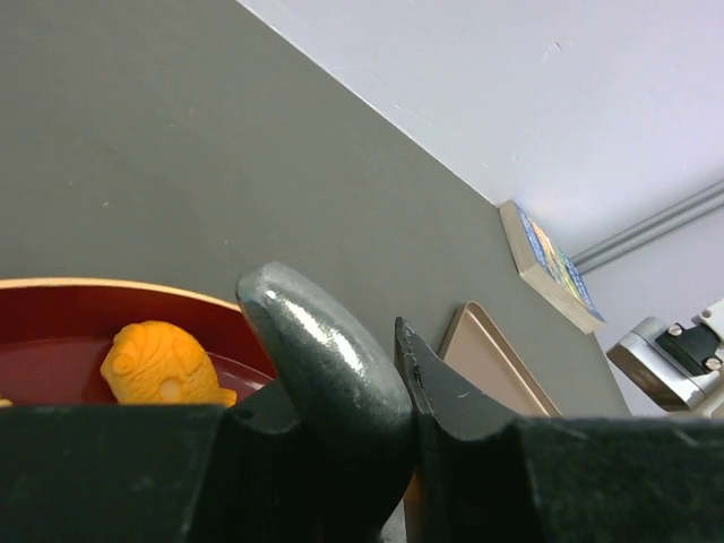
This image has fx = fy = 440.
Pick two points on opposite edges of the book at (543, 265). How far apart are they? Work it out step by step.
Real span ≈ 21.5 cm
Endpoints: (502, 222), (600, 325)
Span in the image = √((600 − 502)² + (325 − 222)²) = 142 px
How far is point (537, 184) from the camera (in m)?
0.620
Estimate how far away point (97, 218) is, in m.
0.182
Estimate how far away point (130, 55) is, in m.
0.242
